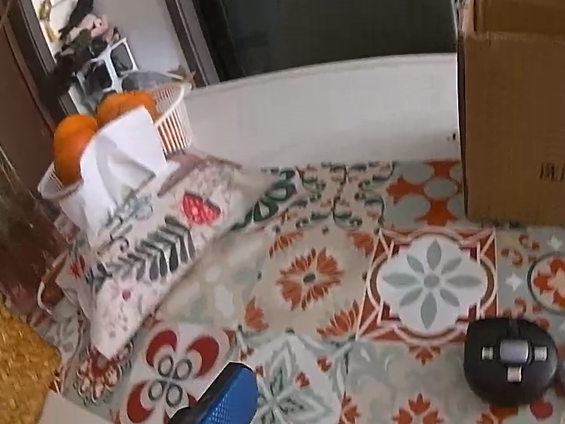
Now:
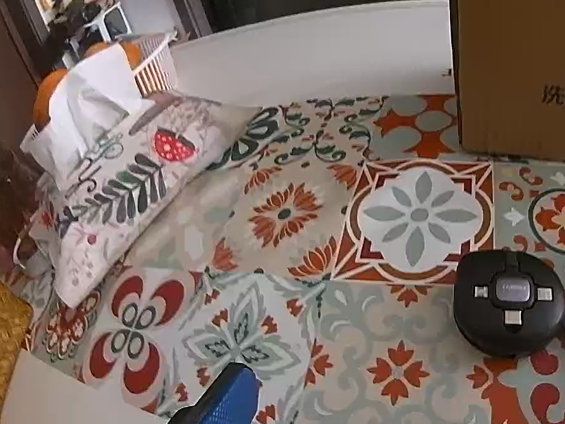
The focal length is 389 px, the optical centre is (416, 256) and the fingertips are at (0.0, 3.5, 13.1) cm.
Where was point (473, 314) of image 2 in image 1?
[481, 370]
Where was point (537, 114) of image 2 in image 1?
[535, 187]
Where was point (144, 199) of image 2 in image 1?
[175, 259]
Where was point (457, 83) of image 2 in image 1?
[462, 154]
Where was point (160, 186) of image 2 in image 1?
[189, 247]
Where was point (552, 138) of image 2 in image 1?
[548, 206]
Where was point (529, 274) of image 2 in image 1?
[527, 338]
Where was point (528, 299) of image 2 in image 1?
[527, 358]
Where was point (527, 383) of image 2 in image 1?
out of view
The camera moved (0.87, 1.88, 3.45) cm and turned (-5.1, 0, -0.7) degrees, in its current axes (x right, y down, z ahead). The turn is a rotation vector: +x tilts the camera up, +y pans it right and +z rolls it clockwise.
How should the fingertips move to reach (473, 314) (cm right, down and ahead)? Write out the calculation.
In image 1: (481, 370)
Lens distortion: too large to triangulate
Depth by eye ≈ 17.3 cm
Right of the camera = (x − centre x) × depth / focal length = (473 − 416) × 17.3 / 389 = 2.5 cm
Down from the camera = (y − centre y) × depth / focal length = (314 − 256) × 17.3 / 389 = 2.6 cm
From the fingertips = (right, down, depth) − fingertips = (2.5, 2.6, 17.3) − (0.0, 3.5, 13.1) = (2.5, -0.9, 4.2) cm
Would the fingertips close on that exact spot? no
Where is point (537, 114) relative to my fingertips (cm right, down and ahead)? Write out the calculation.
In image 1: (535, 187)
Lens distortion: too large to triangulate
Depth by eye ≈ 22.6 cm
Right of the camera ≈ 7.6 cm
Down from the camera ≈ -9.0 cm
From the fingertips = (right, down, depth) − fingertips = (7.6, -9.0, 22.6) − (0.0, 3.5, 13.1) = (7.6, -12.5, 9.5) cm
Would the fingertips close on that exact spot? no
